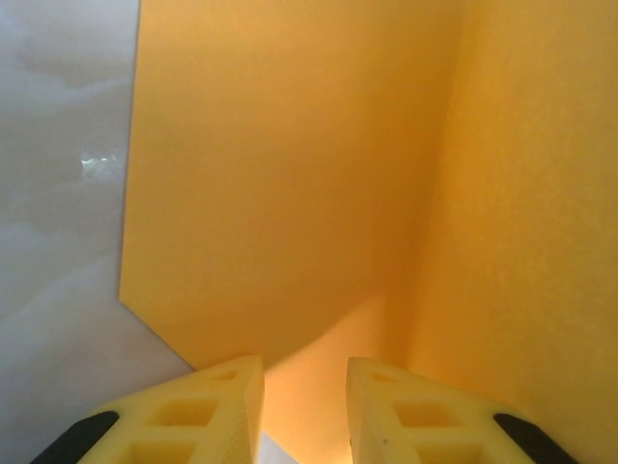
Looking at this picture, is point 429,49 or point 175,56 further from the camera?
point 429,49

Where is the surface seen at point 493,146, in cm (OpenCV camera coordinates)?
(3.8, -1.8, 7.6)

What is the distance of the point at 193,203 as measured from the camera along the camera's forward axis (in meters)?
0.076

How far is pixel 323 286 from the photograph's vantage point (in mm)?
93

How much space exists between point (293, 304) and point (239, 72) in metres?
0.052

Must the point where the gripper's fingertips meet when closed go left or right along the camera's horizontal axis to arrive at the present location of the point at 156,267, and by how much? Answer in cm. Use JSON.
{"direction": "left", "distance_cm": 2.9}

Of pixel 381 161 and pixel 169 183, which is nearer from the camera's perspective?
pixel 169 183

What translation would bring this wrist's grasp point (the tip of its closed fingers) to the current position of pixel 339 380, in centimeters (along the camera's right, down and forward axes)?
(0.9, 0.5, 0.9)

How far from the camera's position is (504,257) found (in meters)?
0.071

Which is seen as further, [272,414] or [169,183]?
[272,414]

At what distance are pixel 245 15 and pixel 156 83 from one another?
0.071ft

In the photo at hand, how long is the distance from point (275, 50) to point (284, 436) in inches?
3.74

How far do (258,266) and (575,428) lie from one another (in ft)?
0.202

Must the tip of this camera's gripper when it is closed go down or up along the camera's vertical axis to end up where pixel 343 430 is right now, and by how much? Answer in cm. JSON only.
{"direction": "down", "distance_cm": 2.4}

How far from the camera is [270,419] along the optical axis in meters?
0.099

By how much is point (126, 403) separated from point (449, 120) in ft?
0.302

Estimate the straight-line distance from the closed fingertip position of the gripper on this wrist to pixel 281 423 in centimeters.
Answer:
1.9

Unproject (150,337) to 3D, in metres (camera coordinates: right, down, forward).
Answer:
(-0.031, 0.021, 0.076)

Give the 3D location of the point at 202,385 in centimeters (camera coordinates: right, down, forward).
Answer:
(-1.9, 2.9, 7.3)

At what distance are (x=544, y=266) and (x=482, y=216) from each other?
0.019m

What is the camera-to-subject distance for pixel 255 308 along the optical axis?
8.6 cm

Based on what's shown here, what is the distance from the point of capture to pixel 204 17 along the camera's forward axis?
0.069 meters

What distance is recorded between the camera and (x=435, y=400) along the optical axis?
70mm

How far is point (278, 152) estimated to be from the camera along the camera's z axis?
8.0cm

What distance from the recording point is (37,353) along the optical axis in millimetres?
64
